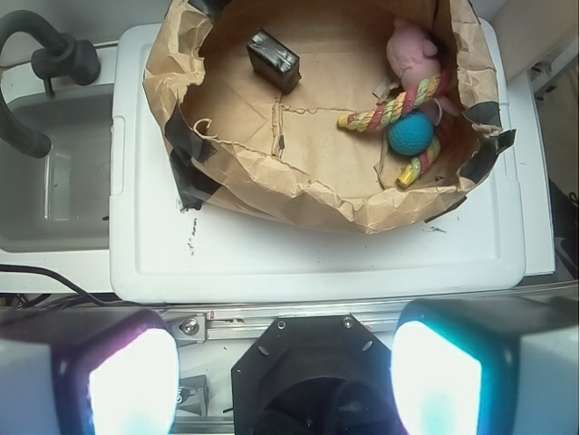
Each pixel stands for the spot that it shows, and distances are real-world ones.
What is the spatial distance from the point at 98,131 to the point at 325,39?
27.4cm

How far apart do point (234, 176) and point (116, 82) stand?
22.6cm

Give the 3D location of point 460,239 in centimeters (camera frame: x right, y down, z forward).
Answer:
(18.6, 1.8, 29.2)

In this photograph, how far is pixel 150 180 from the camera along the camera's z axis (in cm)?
30.4

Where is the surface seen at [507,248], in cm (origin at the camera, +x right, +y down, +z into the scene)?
(23.5, 2.7, 28.9)

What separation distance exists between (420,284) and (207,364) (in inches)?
8.78

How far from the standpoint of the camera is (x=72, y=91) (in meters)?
0.33

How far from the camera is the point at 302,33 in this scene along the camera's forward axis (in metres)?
0.30

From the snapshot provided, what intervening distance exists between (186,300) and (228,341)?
0.06 metres

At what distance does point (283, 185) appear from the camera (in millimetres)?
187

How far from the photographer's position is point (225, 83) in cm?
30.4

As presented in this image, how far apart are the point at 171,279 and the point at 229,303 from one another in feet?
0.20

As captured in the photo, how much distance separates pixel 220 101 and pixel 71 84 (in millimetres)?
191

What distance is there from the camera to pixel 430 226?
294 mm

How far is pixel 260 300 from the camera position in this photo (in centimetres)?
29.1

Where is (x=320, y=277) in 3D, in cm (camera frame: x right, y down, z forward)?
(4.4, 5.4, 29.2)

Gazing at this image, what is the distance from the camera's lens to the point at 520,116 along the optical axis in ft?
1.00

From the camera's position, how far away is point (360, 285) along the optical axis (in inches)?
11.43

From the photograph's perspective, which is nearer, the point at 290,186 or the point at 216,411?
the point at 290,186

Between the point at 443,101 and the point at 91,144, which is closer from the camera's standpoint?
the point at 443,101

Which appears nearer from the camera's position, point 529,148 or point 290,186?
point 290,186
